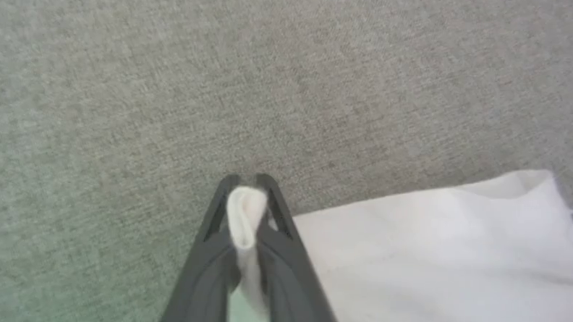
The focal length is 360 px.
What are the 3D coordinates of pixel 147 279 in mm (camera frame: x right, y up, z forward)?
(-39, -33, 100)

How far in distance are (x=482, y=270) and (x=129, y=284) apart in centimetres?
11.0

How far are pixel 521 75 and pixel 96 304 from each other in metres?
0.177

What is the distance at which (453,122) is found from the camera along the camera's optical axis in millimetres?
137

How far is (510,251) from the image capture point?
0.126 metres

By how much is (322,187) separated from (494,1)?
12.2cm

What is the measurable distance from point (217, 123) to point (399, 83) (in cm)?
7.0

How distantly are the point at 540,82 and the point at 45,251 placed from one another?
0.193 m

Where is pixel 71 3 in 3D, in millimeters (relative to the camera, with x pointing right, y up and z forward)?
(-73, 54, 112)

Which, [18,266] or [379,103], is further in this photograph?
[379,103]

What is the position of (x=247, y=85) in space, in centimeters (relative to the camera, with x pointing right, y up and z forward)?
(-1.3, 2.6, 12.0)

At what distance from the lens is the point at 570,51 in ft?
0.538

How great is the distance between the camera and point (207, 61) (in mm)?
118

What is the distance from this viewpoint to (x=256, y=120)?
0.118 meters

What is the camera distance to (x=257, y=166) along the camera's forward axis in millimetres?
115

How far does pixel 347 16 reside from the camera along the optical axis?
137 millimetres

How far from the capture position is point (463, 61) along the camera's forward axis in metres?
0.146

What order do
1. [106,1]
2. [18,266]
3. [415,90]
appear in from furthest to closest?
[415,90]
[106,1]
[18,266]

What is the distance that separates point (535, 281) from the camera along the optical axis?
128mm

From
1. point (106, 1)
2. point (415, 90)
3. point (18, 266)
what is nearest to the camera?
point (18, 266)

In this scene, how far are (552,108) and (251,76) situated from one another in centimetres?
12.7

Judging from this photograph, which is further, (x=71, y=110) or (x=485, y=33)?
(x=485, y=33)
